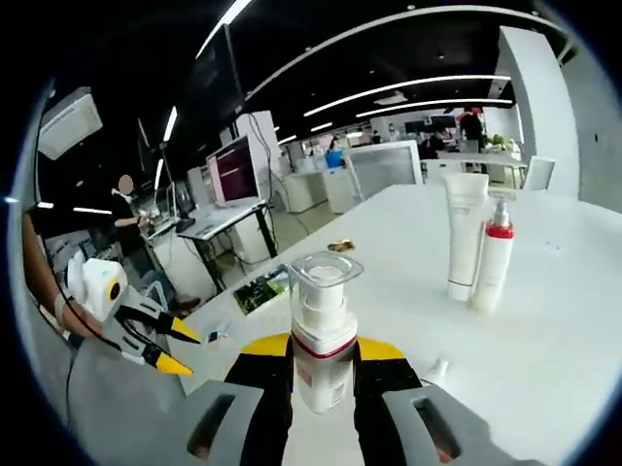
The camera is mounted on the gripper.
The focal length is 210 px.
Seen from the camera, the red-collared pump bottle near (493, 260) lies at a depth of 185 mm.
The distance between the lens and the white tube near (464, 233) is 212 mm.
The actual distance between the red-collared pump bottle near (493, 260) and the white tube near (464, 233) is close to 52 mm.
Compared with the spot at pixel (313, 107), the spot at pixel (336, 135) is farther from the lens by 849 mm.
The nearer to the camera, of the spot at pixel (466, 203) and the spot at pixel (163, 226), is the spot at pixel (466, 203).
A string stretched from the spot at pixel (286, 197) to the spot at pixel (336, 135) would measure 2692 mm.
